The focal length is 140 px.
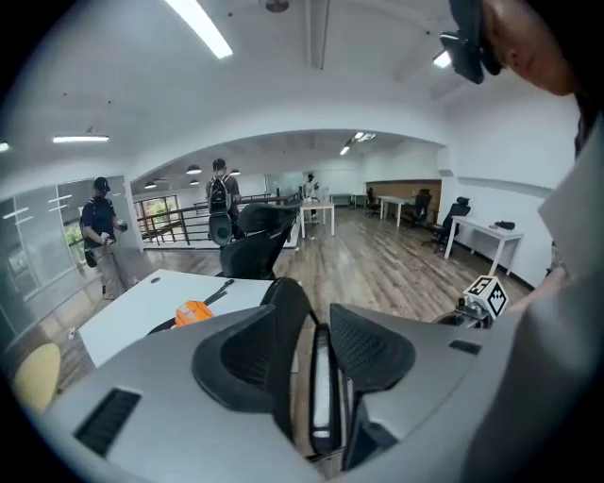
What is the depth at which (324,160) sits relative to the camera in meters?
5.15

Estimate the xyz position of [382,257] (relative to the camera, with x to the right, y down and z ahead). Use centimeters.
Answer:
(135.9, 33.2, 221.0)

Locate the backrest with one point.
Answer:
(290, 312)

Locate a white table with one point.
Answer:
(132, 307)

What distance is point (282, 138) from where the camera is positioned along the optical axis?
14.158 feet

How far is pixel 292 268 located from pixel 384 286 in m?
1.29

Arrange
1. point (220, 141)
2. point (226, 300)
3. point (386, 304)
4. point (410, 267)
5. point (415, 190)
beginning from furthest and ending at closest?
point (415, 190) → point (220, 141) → point (410, 267) → point (386, 304) → point (226, 300)

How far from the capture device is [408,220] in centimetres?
406.8

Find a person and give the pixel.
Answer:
(99, 236)

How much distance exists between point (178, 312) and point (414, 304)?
73.01 inches

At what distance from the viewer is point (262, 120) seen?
199.9 cm

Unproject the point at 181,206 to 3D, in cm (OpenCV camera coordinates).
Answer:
(-467.7, -122.1, 449.8)

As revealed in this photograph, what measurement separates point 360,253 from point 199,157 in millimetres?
5516

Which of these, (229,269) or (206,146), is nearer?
(229,269)

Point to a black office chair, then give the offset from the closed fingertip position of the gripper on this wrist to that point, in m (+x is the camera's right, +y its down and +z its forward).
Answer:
(250,249), offset (-0.242, 0.001, 0.511)

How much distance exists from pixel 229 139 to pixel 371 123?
2.50m

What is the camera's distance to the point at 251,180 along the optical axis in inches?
219.22

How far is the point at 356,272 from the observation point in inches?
74.36

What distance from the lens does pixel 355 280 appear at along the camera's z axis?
1.72 metres

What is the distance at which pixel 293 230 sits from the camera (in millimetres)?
3621

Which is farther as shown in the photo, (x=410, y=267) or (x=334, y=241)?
(x=334, y=241)
